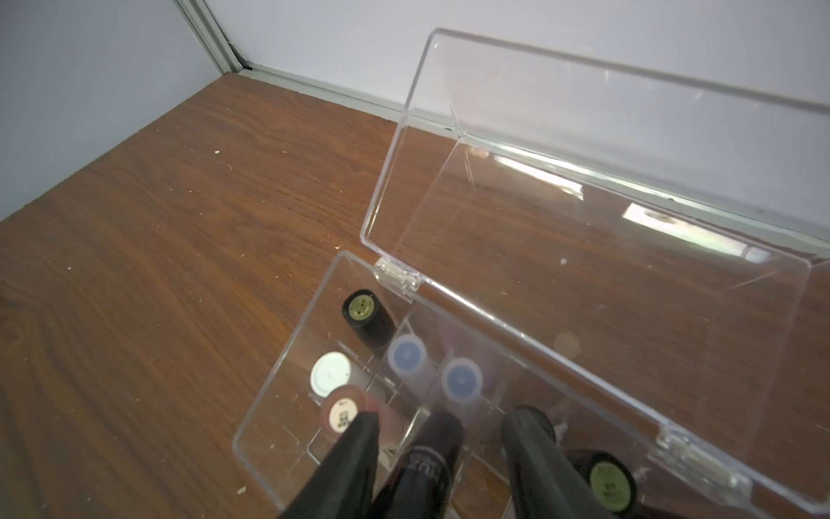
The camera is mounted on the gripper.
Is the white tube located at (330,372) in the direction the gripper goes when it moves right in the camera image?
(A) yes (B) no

(B) no

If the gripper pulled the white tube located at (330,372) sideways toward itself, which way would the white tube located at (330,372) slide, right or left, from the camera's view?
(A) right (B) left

(A) right

